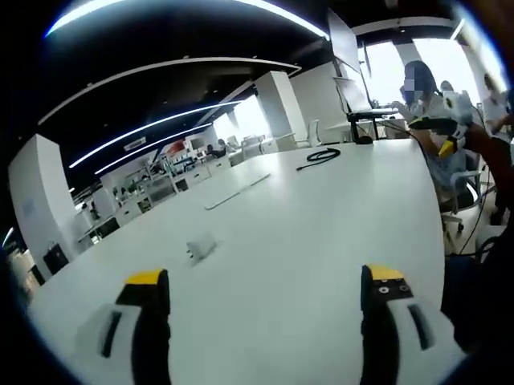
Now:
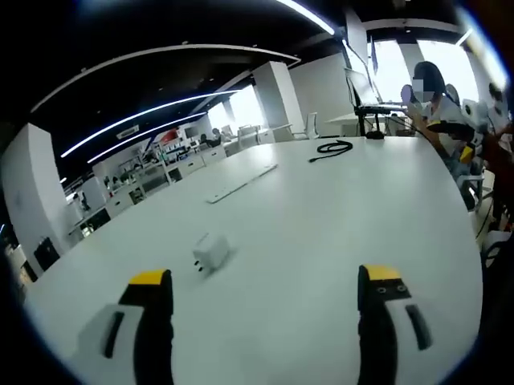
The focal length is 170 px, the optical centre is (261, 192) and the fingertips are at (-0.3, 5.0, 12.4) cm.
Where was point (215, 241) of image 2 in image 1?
[203, 235]
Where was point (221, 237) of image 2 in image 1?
[209, 232]
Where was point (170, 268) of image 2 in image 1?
[166, 268]
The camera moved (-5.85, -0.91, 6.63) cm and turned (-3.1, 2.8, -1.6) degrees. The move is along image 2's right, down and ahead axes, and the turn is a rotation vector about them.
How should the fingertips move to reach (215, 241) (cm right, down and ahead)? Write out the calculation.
Match in image 1: (203, 235)
Lens distortion: too large to triangulate
Depth ≈ 22.6 cm
Right of the camera ≈ -6.5 cm
Down from the camera ≈ 7.0 cm
Offset = (right, down, depth) - fingertips = (-6.5, 7.0, 22.6) - (-0.3, 5.0, 12.4) = (-6.2, 2.0, 10.2) cm
Between the fingers? no
